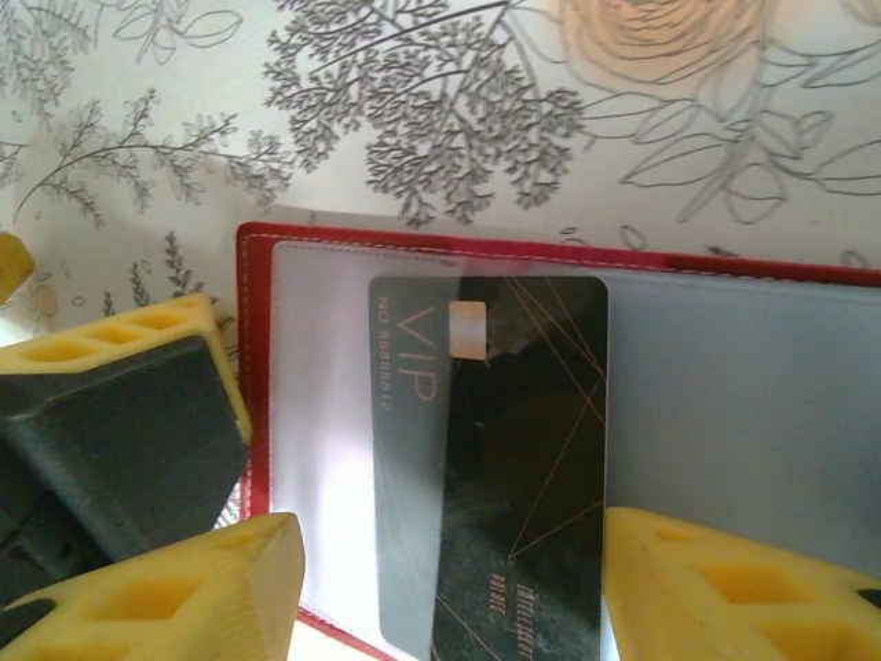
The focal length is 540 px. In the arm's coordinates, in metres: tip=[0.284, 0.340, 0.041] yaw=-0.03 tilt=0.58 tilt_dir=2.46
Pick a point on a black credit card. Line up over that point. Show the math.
Black credit card: pixel (487, 364)
Where the gripper would land: (490, 497)
Error right in the picture ≈ -0.001 m
Error up in the picture ≈ 0.028 m
Picture right, in the arm's axes = (cos(yaw), sin(yaw)) = (cos(-0.03), sin(-0.03)) = (1.000, -0.030)
Picture up, in the arm's axes = (-sin(yaw), cos(yaw)) = (0.030, 1.000)
Move = error right × picture right + error up × picture up = -0.001 × (1.000, -0.030) + 0.028 × (0.030, 1.000) = (0.000, 0.028) m
Goal = tip + move = (0.284, 0.340) + (0.000, 0.028) = (0.284, 0.368) m
Distance to move = √(0.000² + 0.028²) = 0.028 m
Lined up before moving (within 0.02 m)? 0.028 ≥ 0.02, so no
